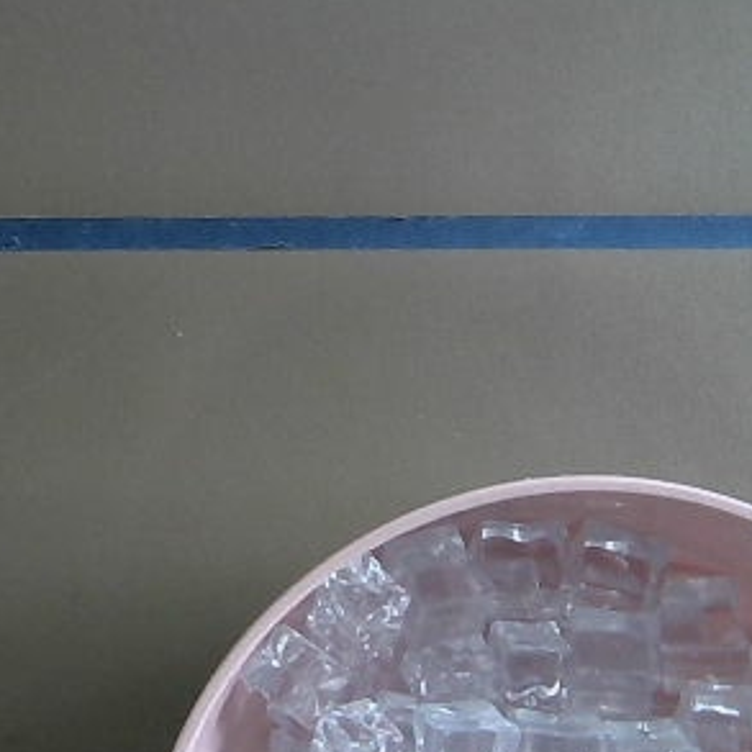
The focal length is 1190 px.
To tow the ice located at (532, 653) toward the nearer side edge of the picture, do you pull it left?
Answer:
No.
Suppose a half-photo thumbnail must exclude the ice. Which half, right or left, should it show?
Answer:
Left.
